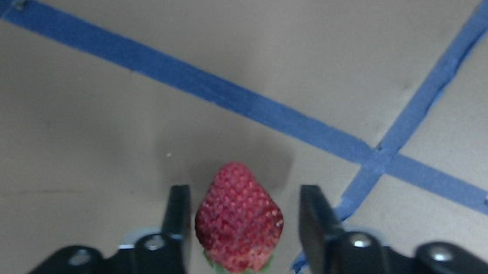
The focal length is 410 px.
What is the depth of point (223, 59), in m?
0.137
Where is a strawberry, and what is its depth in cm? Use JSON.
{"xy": [237, 221], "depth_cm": 13.4}
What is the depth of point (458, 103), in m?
0.151
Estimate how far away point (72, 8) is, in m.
0.126
